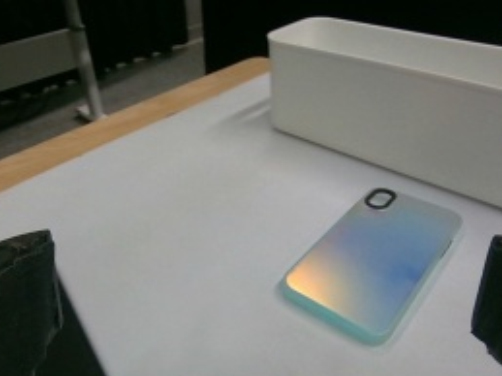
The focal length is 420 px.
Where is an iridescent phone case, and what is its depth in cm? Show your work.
Location: (373, 262)
Endpoints: (330, 228), (422, 290)
Size in the image = sqrt((422 - 330)^2 + (290 - 228)^2) = 111 px
Real size: about 7.6 cm
Depth = focal length * real size / size in the image = 420 * 7.6 / 111 = 28.8 cm
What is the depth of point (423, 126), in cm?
33.9
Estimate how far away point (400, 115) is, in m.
0.346
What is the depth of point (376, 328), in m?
0.249
